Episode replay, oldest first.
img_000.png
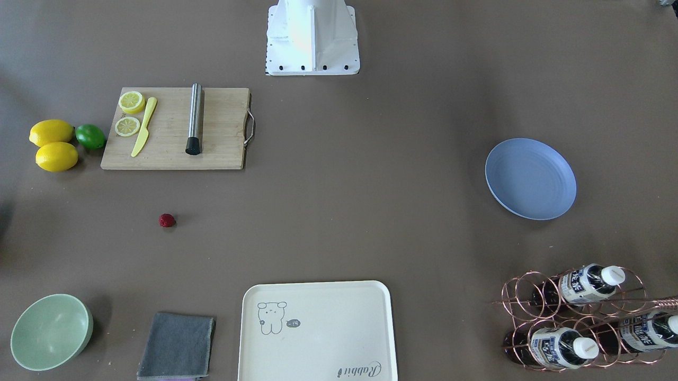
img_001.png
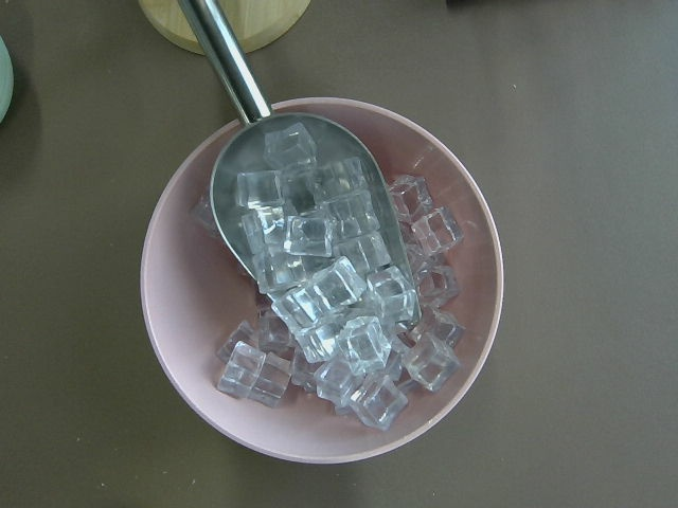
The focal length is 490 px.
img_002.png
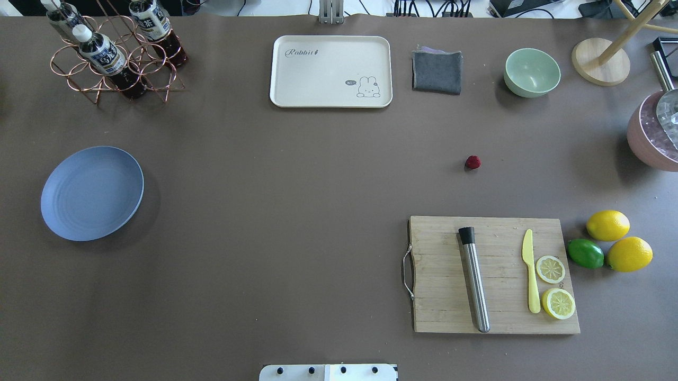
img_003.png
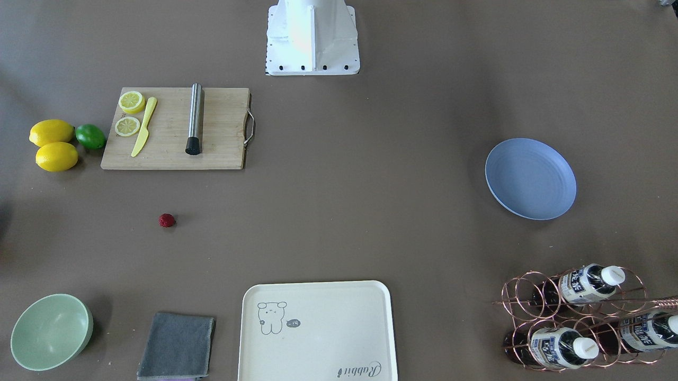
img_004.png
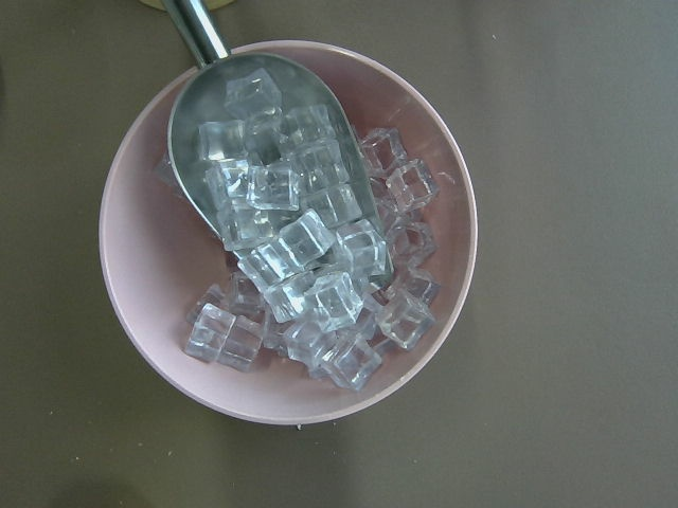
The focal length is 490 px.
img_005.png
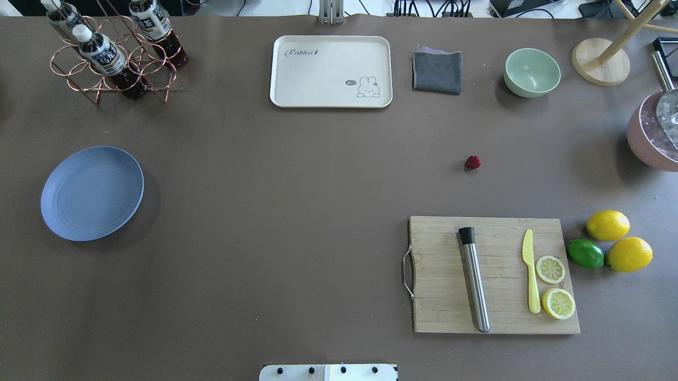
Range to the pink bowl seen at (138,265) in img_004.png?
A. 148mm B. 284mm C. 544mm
B
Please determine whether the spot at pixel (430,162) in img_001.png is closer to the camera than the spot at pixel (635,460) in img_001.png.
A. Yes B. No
A
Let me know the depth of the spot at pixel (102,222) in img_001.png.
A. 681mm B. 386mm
B
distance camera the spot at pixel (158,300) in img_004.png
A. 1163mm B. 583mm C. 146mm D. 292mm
D
